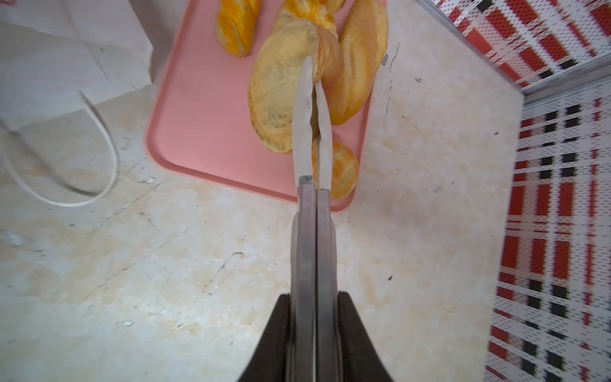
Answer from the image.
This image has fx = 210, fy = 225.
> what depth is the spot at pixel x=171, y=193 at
246 mm
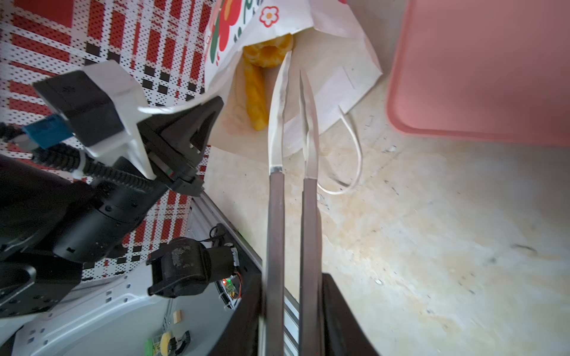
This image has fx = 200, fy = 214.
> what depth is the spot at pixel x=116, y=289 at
322 mm
